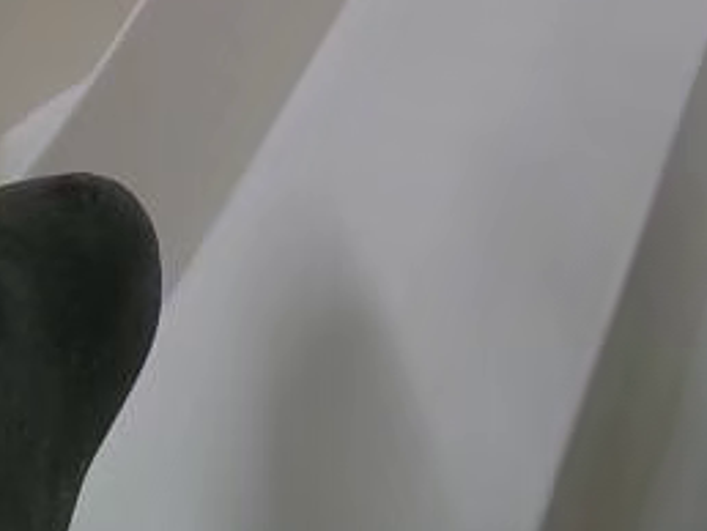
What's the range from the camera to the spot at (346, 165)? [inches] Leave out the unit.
6.0
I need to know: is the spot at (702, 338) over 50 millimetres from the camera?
Yes
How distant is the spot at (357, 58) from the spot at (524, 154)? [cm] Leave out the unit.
3.5
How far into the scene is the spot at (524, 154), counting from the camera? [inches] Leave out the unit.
5.6
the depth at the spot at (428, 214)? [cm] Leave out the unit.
14.4
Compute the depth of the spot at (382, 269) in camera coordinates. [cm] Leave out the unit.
14.2
